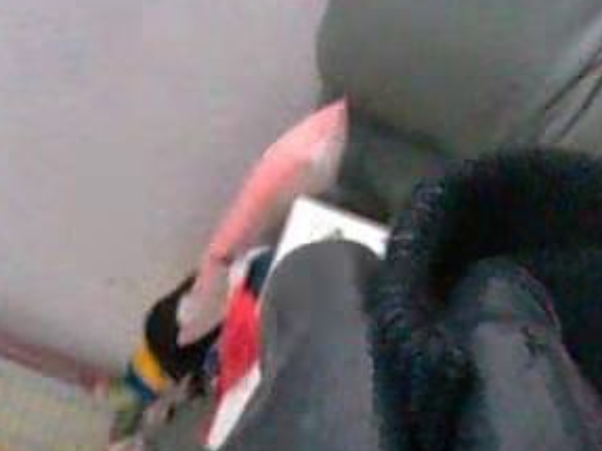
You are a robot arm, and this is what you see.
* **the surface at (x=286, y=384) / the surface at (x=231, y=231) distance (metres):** 1.169
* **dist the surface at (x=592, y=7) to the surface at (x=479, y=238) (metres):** 1.078
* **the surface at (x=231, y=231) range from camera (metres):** 1.231
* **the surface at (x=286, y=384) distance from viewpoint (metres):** 0.066
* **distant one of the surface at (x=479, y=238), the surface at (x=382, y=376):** surface at (x=479, y=238)
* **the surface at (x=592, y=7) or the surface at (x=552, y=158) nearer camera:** surface at (x=552, y=158)
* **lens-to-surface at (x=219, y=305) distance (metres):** 1.271
